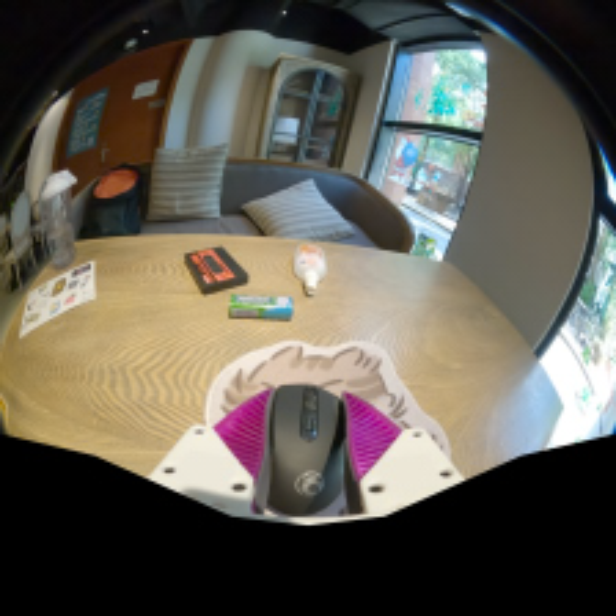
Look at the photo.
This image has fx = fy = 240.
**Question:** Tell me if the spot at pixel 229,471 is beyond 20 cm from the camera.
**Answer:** no

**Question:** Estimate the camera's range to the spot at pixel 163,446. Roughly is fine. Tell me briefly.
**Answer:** Close to 16 cm.

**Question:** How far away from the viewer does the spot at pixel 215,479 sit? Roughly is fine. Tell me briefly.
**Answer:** Approximately 6 cm.

